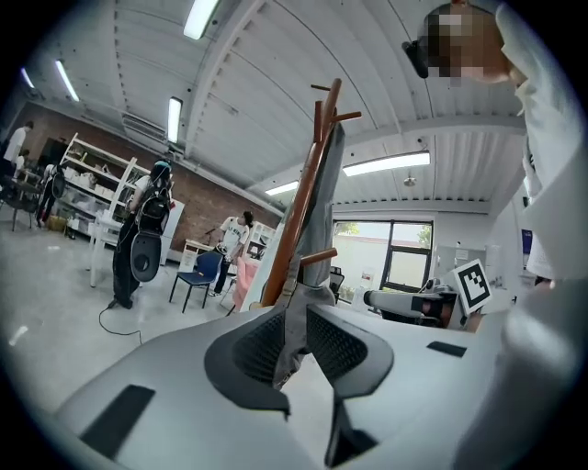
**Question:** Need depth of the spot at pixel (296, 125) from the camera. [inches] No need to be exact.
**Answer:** 70 in

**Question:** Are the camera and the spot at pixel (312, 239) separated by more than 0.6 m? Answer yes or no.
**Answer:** no

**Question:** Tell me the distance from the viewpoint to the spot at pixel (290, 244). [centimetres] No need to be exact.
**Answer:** 25 cm

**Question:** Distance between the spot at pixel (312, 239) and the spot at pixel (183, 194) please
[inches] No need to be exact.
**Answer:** 162 in

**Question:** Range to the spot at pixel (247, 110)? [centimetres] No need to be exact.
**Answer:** 161 cm

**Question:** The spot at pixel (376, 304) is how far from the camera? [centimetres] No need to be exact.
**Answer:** 19 cm

